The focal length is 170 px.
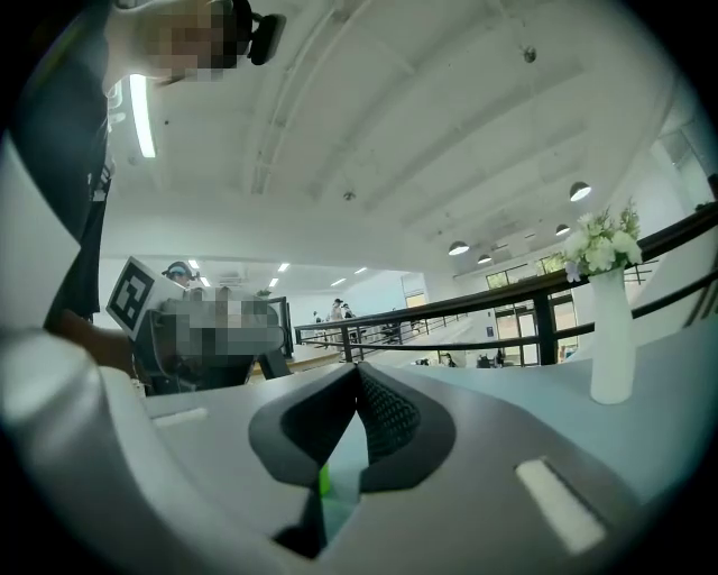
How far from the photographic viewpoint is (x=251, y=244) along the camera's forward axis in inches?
100.16

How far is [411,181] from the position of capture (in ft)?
10.90

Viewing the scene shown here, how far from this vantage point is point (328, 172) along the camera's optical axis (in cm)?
278.3

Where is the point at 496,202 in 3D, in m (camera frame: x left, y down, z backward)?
(-3.837, -2.232, -3.767)

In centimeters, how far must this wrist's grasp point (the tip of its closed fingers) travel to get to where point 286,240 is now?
322.8

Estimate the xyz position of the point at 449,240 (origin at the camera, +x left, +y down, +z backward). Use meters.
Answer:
(-3.248, -1.498, -5.684)

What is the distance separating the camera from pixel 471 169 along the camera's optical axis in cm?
292.4

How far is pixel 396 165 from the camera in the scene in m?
2.90

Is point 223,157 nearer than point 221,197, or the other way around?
point 223,157

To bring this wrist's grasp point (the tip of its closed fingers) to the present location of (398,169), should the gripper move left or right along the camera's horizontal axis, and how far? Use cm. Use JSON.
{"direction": "right", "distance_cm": 78.0}

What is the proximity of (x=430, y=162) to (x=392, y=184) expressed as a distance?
0.93 m

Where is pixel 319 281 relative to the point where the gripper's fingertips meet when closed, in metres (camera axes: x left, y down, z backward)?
(1.448, -0.081, -5.859)

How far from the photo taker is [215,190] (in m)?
2.22

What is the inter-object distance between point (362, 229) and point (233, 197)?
2830mm

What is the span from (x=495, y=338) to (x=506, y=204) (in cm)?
515.2

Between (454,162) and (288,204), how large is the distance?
348.0cm

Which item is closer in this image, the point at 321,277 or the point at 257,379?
the point at 257,379

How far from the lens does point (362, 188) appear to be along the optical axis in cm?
338.4

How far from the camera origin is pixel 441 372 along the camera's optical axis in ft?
1.92

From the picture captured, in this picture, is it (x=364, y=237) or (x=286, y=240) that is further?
(x=364, y=237)

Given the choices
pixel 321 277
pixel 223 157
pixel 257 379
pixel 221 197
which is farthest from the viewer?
pixel 321 277

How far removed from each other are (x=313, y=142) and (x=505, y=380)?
3.20m

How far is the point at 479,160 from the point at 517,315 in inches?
240.50

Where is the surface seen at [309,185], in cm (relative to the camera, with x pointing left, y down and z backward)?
(99.4, -188.0, -299.6)

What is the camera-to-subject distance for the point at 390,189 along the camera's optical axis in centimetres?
346.3

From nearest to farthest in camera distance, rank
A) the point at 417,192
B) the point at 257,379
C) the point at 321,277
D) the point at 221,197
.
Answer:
1. the point at 257,379
2. the point at 221,197
3. the point at 417,192
4. the point at 321,277

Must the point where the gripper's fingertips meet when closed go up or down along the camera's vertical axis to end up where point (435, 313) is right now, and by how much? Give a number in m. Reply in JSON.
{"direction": "down", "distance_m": 0.109}
